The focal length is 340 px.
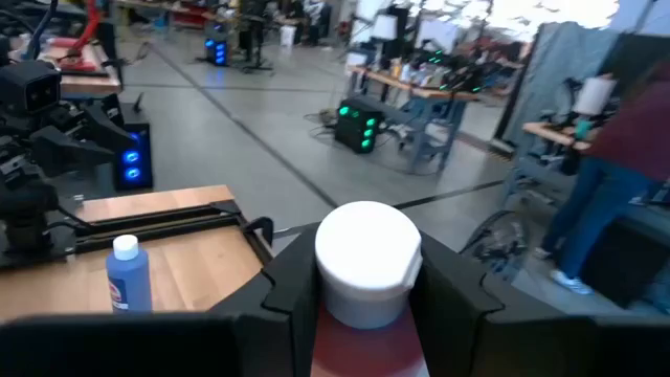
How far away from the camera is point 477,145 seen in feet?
15.820

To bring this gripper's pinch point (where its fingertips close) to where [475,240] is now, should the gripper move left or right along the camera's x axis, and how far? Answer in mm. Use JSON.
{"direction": "right", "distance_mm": 822}

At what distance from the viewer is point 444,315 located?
74 mm

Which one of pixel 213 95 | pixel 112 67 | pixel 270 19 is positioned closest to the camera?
pixel 112 67

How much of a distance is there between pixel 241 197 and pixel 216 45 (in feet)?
14.287

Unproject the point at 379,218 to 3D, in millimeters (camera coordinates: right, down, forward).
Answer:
(12, 9, 91)

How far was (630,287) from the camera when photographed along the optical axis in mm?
2093

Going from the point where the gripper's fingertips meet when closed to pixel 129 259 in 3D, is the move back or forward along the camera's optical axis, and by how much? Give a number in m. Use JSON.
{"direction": "forward", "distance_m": 0.331}

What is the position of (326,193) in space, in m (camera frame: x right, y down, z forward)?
(-0.060, 0.061, 2.790)

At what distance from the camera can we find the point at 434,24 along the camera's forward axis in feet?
12.033

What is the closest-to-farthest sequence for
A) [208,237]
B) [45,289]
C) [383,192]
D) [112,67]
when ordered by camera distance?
[45,289] → [208,237] → [112,67] → [383,192]

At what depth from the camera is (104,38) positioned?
83.24 inches

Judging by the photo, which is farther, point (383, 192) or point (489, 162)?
point (489, 162)

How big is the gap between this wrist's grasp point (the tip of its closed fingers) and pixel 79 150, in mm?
430

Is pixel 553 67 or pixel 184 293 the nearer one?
pixel 184 293

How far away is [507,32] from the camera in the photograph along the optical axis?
180.70 inches

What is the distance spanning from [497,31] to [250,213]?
14.167 feet

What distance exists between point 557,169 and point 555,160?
72 mm

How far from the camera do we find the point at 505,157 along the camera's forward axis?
4.576 meters

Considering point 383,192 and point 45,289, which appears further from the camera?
point 383,192

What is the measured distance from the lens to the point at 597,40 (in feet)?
11.901

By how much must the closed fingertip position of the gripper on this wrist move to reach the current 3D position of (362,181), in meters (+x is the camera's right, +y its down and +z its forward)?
(0.259, -0.056, 3.030)

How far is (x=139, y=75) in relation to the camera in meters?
4.859

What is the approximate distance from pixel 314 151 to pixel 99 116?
10.328 feet

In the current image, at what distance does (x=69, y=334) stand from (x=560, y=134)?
297.1 cm

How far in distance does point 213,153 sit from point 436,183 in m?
2.155

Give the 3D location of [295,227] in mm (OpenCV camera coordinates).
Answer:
(-252, 280, 2273)
